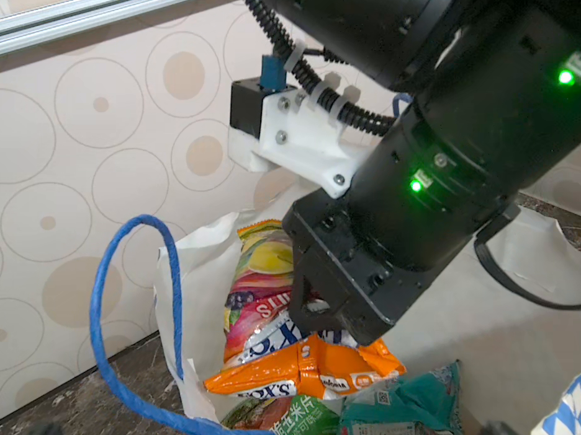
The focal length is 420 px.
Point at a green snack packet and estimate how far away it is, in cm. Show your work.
Pixel: (401, 419)
Opposite edges: (342, 411), (460, 419)
Size in pixels = √((460 - 342)² + (419 - 411)²) = 118 px
True size ≈ 10.7 cm
Depth = focal length × true size / size in pixels = 420 × 10.7 / 118 = 38.1 cm
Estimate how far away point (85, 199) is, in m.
0.547
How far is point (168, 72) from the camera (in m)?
0.543
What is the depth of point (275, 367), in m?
0.248
